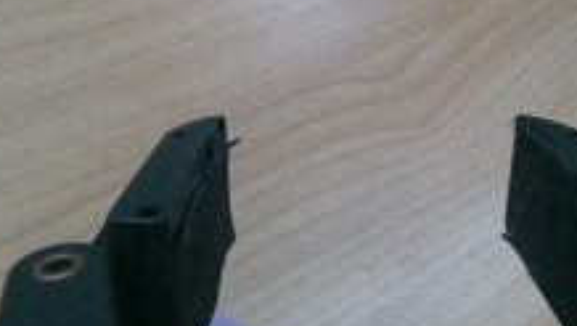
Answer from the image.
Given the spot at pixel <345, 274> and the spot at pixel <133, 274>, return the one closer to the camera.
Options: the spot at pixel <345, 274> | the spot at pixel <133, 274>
the spot at pixel <133, 274>

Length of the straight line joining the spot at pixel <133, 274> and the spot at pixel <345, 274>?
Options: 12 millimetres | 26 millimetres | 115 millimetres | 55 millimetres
115 millimetres

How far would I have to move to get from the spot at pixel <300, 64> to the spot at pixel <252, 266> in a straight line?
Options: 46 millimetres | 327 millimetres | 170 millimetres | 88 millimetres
88 millimetres

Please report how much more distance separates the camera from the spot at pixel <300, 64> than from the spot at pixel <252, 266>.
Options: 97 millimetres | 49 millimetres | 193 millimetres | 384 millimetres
49 millimetres

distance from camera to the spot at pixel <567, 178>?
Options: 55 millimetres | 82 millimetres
82 millimetres

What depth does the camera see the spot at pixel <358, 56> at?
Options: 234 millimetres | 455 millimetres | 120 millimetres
234 millimetres

